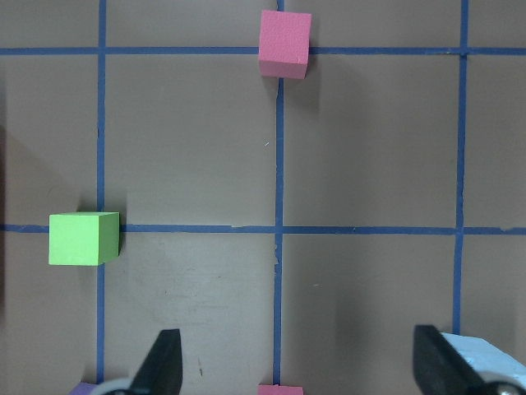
- the block at pixel (285, 30) ahead of fingertips along the tool axis: 316 mm
- the block at pixel (285, 30) up/down from approach axis (gripper frame): 221 mm up
